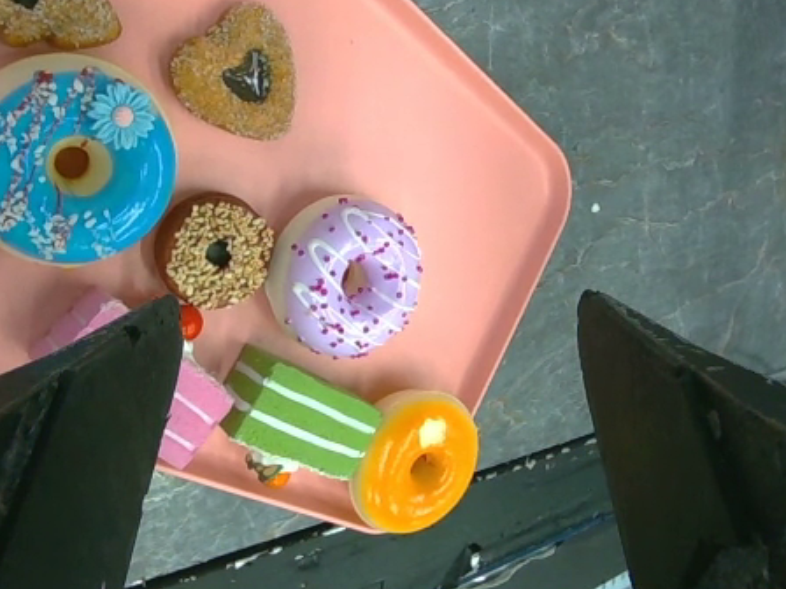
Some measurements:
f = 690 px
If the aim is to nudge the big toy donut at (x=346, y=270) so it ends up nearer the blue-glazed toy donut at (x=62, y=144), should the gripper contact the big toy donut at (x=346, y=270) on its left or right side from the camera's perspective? right
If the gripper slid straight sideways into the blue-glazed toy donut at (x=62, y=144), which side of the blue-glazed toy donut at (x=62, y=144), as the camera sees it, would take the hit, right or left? right
